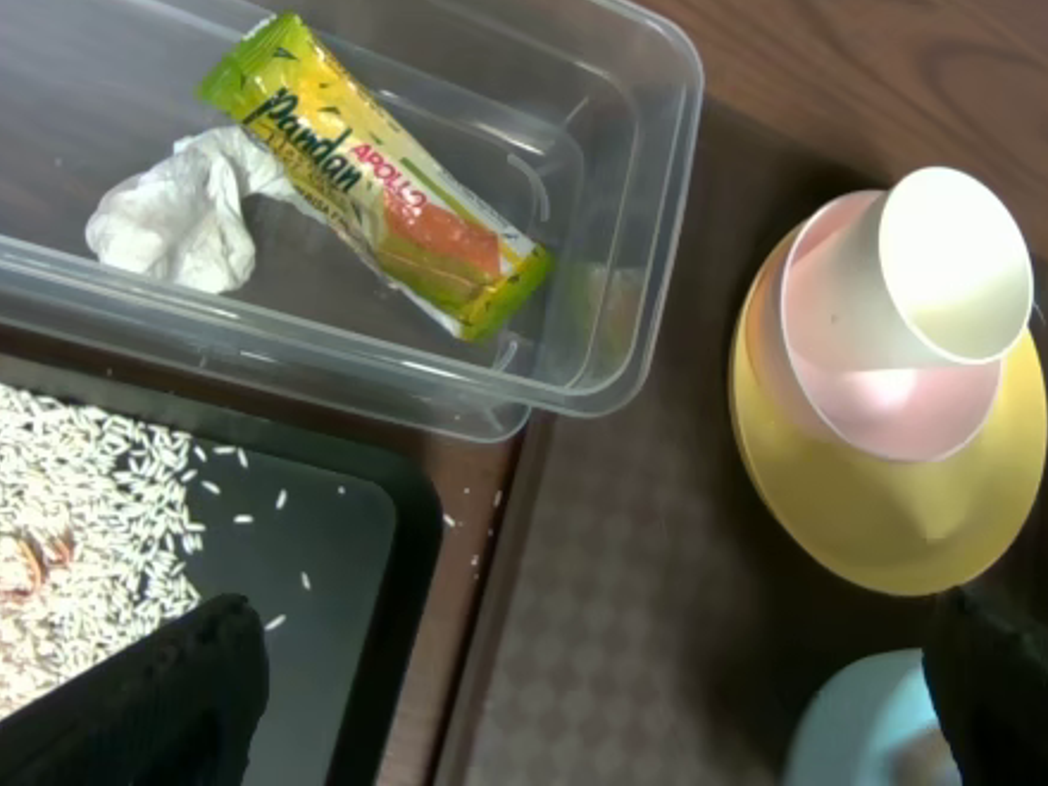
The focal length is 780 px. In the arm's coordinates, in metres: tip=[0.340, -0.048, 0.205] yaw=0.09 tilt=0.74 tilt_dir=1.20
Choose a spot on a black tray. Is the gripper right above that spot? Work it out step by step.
Black tray: pixel (337, 551)
Where the gripper would land: (369, 548)
Error right in the image: about -0.012 m
Error up in the image: about -0.001 m
Image right, in the arm's axes = (cos(yaw), sin(yaw)) = (cos(0.09), sin(0.09)) = (0.996, 0.090)
Image up, in the arm's axes = (-sin(yaw), cos(yaw)) = (-0.090, 0.996)
Move = error right * image right + error up * image up = -0.012 * (0.996, 0.090) + (-0.001) * (-0.090, 0.996) = (-0.012, -0.002) m
New position = tip + move = (0.340, -0.048) + (-0.012, -0.002) = (0.328, -0.050) m
Distance to move = sqrt((-0.012)^2 + (-0.002)^2) = 0.012 m
Lined up (within 0.02 m)? 0.012 < 0.02, so yes
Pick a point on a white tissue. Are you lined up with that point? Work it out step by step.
White tissue: pixel (179, 213)
Where the gripper would land: (369, 548)
Error right in the image: about -0.072 m
Error up in the image: about 0.108 m
Image right, in the arm's axes = (cos(yaw), sin(yaw)) = (cos(0.09), sin(0.09)) = (0.996, 0.090)
Image up, in the arm's axes = (-sin(yaw), cos(yaw)) = (-0.090, 0.996)
Move = error right * image right + error up * image up = -0.072 * (0.996, 0.090) + 0.108 * (-0.090, 0.996) = (-0.081, 0.101) m
New position = tip + move = (0.340, -0.048) + (-0.081, 0.101) = (0.259, 0.053) m
Distance to move = sqrt((-0.081)^2 + 0.101^2) = 0.129 m
Lined up (within 0.02 m)? 0.129 >= 0.02, so no
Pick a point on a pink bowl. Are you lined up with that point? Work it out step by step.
Pink bowl: pixel (899, 418)
Where the gripper would land: (369, 548)
Error right in the image: about 0.229 m
Error up in the image: about 0.058 m
Image right, in the arm's axes = (cos(yaw), sin(yaw)) = (cos(0.09), sin(0.09)) = (0.996, 0.090)
Image up, in the arm's axes = (-sin(yaw), cos(yaw)) = (-0.090, 0.996)
Move = error right * image right + error up * image up = 0.229 * (0.996, 0.090) + 0.058 * (-0.090, 0.996) = (0.223, 0.078) m
New position = tip + move = (0.340, -0.048) + (0.223, 0.078) = (0.563, 0.030) m
Distance to move = sqrt(0.223^2 + 0.078^2) = 0.236 m
Lined up (within 0.02 m)? 0.236 >= 0.02, so no
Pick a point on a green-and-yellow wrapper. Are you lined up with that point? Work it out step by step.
Green-and-yellow wrapper: pixel (370, 179)
Where the gripper would land: (369, 548)
Error right in the image: about -0.012 m
Error up in the image: about 0.136 m
Image right, in the arm's axes = (cos(yaw), sin(yaw)) = (cos(0.09), sin(0.09)) = (0.996, 0.090)
Image up, in the arm's axes = (-sin(yaw), cos(yaw)) = (-0.090, 0.996)
Move = error right * image right + error up * image up = -0.012 * (0.996, 0.090) + 0.136 * (-0.090, 0.996) = (-0.024, 0.134) m
New position = tip + move = (0.340, -0.048) + (-0.024, 0.134) = (0.316, 0.086) m
Distance to move = sqrt((-0.024)^2 + 0.134^2) = 0.136 m
Lined up (within 0.02 m)? 0.136 >= 0.02, so no
